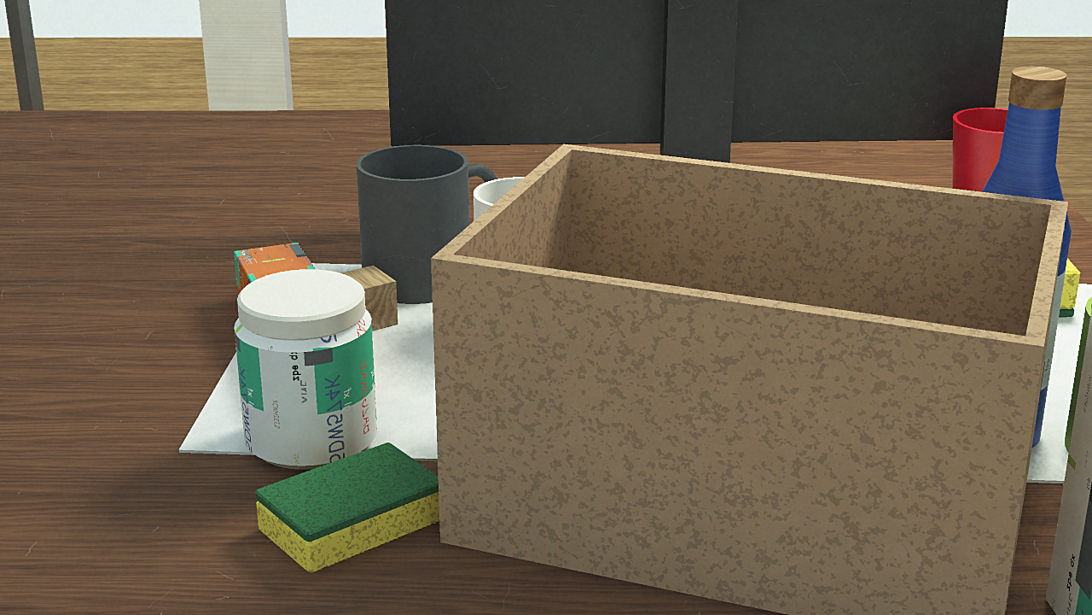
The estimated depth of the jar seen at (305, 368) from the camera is thirty-five inches.
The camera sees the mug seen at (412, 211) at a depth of forty-four inches.
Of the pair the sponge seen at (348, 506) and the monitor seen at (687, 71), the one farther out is the monitor.
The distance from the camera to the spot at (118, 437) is thirty-eight inches.
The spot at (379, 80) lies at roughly one hundred ninety-six inches from the camera.
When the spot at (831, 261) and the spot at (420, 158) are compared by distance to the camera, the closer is the spot at (831, 261).
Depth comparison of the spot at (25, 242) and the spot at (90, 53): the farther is the spot at (90, 53).
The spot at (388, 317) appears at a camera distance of forty-three inches.
